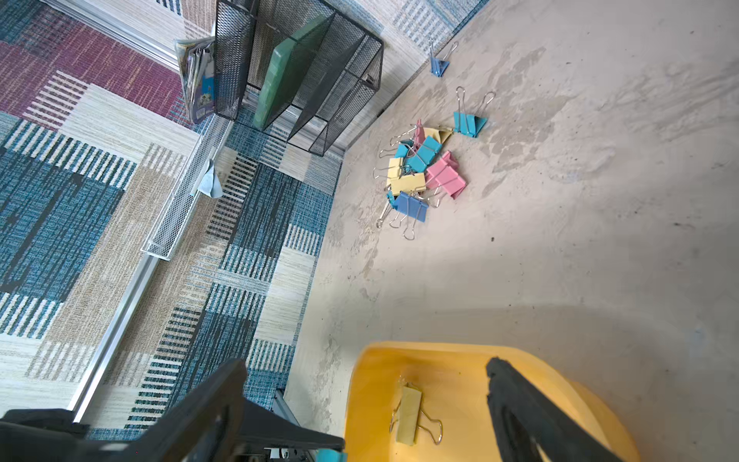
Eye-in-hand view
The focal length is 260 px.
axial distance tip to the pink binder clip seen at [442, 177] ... 27.8 cm
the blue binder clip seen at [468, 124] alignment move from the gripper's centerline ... 13.7 cm right, then 4.9 cm up
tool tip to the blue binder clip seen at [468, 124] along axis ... 31.3 cm
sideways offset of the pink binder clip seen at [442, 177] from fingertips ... 10.1 cm right
